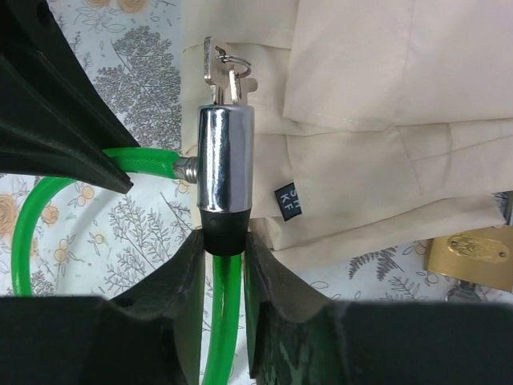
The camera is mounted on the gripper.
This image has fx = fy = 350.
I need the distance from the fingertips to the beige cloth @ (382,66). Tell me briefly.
Close to 13.9 centimetres.
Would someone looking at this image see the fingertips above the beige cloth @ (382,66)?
No.
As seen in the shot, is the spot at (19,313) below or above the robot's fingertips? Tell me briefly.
The spot at (19,313) appears below the robot's fingertips in the shot.
